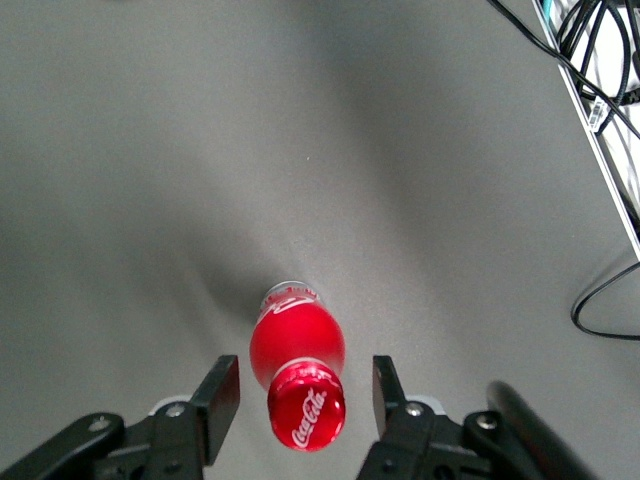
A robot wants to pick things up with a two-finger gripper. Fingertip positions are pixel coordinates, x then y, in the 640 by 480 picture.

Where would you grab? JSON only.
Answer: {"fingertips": [[239, 397], [356, 361]]}

